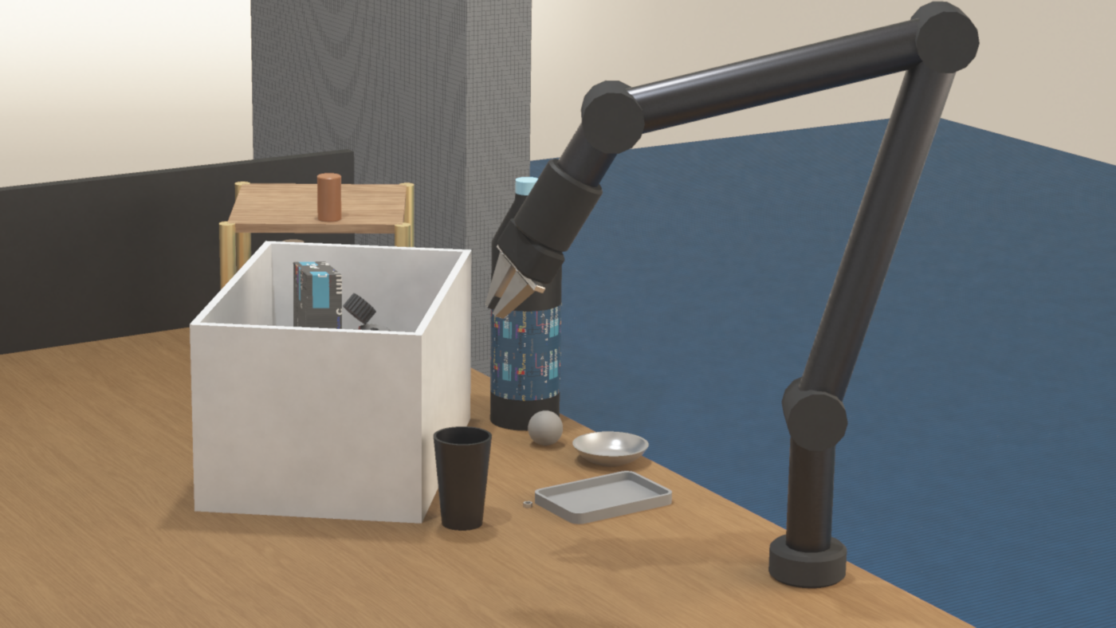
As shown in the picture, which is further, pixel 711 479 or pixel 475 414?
pixel 711 479

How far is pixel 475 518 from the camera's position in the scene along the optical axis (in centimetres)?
280.2

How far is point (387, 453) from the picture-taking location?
280.3 centimetres

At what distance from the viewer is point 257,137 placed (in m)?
5.024

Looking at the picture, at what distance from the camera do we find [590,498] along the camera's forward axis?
289.9 cm

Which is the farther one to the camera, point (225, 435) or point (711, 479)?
point (711, 479)

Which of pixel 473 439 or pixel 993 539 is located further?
pixel 993 539

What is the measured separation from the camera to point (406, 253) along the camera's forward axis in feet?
10.255

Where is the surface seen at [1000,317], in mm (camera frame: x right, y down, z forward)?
(1164, 9, 6614)

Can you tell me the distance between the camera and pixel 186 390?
3.276m

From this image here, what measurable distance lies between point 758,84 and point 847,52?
9.4 centimetres

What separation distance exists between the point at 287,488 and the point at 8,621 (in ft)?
1.315

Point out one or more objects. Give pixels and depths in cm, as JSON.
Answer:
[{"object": "ball", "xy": [545, 428], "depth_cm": 306.3}, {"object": "cup", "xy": [462, 475], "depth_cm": 277.7}]

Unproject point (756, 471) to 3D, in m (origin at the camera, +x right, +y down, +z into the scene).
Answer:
(0.426, 0.339, 5.415)

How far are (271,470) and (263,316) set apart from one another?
342 millimetres

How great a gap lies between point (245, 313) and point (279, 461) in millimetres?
264

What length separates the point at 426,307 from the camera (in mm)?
3142

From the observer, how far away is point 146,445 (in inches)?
120.70
